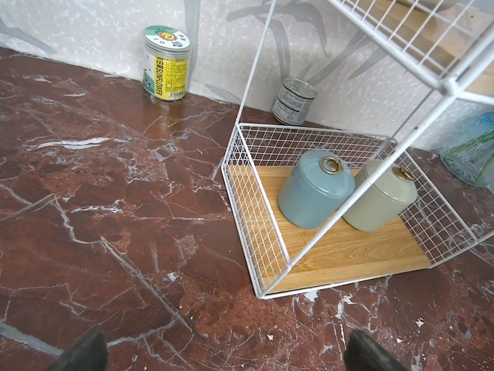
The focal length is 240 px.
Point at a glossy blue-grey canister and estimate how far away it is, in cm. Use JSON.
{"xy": [319, 185], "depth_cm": 28.7}
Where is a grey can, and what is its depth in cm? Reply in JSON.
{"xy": [298, 93], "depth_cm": 47.1}
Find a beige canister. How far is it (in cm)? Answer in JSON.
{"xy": [390, 196], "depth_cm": 31.1}
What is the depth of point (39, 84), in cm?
39.3
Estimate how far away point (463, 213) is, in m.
0.506
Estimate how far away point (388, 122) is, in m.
0.603
